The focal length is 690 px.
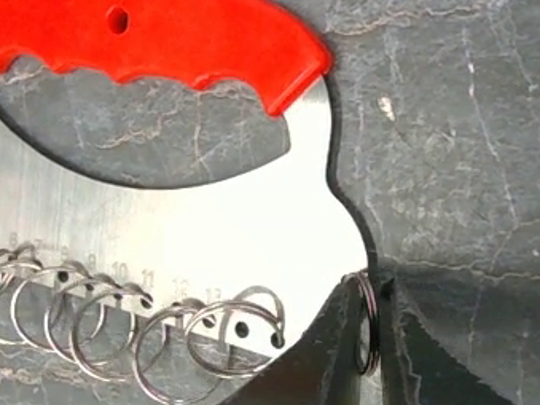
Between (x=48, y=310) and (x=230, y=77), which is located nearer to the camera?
(x=230, y=77)

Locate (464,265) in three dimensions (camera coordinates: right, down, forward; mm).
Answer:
(42, 13, 143)

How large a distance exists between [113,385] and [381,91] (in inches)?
4.38

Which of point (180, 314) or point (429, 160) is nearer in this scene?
point (429, 160)

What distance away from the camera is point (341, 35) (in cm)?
15.5

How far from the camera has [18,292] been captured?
0.215 m

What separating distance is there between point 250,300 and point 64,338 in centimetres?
6.6

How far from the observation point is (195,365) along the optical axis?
18.2cm

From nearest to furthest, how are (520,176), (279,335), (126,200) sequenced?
(520,176) → (279,335) → (126,200)

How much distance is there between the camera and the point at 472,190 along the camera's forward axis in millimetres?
141

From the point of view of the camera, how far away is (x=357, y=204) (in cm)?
15.5

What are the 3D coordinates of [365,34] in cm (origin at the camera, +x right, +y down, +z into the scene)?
(2.2, -3.7, 15.2)

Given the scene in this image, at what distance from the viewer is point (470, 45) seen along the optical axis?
0.139 m

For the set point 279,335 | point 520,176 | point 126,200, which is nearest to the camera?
point 520,176

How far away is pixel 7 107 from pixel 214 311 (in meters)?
0.090

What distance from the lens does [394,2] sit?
0.148 metres

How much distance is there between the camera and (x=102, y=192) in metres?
0.194

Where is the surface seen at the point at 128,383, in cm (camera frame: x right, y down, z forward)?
(-3.8, 5.0, 19.5)

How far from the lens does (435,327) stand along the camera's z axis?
0.481 ft

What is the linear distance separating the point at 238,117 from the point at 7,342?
106mm

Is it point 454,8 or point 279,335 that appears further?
point 279,335

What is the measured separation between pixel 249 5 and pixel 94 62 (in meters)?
0.049
